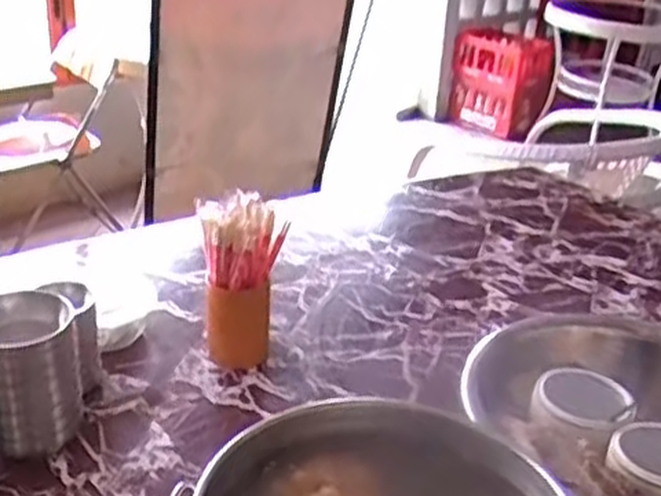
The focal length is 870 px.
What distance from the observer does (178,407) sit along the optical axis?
43.38 inches

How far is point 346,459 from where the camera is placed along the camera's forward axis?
908 millimetres

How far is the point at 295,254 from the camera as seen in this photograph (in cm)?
149.2

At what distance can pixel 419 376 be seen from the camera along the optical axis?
121.8 cm

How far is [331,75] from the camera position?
8.945ft

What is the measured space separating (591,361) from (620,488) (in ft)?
1.144

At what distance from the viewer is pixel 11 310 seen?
95.4cm

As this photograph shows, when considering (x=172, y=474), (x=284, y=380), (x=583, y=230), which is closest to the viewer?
(x=172, y=474)

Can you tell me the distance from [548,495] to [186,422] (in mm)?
451

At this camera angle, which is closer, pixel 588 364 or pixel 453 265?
pixel 588 364

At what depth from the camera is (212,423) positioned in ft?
3.579

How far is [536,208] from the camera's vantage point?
1769 mm

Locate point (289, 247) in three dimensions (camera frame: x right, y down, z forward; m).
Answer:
(-0.071, -0.001, 1.509)

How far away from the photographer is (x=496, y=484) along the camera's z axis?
920 millimetres

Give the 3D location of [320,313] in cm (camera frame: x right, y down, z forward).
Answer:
(-1.6, 9.9, 131.3)

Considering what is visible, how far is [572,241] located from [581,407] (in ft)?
1.898

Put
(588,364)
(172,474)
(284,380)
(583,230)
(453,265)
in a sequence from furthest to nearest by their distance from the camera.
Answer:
(583,230) > (453,265) > (588,364) > (284,380) > (172,474)

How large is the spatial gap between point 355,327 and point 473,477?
41.8cm

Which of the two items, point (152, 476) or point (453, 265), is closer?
point (152, 476)

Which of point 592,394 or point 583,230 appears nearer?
point 592,394

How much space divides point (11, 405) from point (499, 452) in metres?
0.530

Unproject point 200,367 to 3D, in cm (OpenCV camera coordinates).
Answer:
(-17.7, 16.2, 117.6)

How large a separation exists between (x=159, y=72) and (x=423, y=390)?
180.4 centimetres
